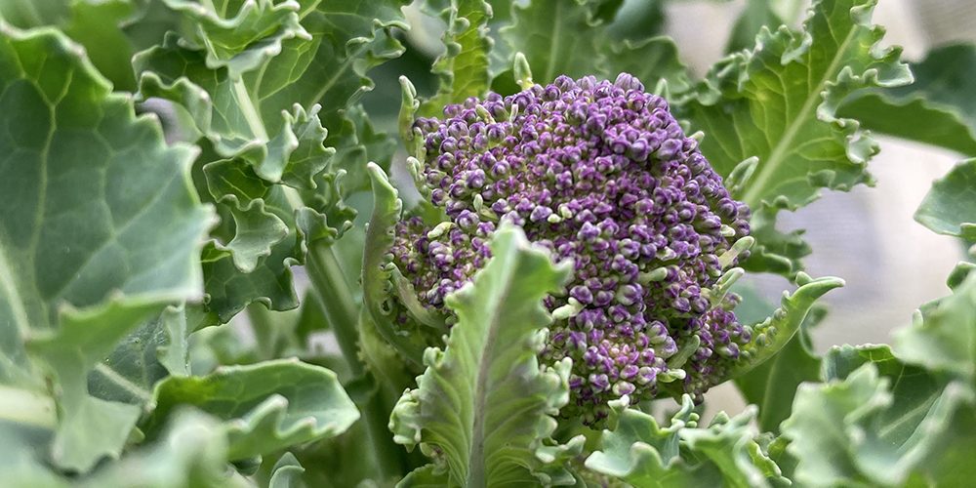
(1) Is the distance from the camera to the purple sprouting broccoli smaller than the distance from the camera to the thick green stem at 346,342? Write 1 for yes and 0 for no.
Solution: 1
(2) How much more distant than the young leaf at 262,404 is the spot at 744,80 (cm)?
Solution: ~7.7 centimeters
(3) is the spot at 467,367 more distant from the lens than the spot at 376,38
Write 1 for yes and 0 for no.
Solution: 0
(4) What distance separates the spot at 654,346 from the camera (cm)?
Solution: ~31.3 centimeters
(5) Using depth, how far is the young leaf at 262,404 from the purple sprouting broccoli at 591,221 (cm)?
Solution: ~8.1 centimeters
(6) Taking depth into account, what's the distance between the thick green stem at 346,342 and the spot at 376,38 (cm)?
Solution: ~7.9 centimeters
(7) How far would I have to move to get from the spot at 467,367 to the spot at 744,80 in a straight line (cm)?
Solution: ~12.2 centimeters
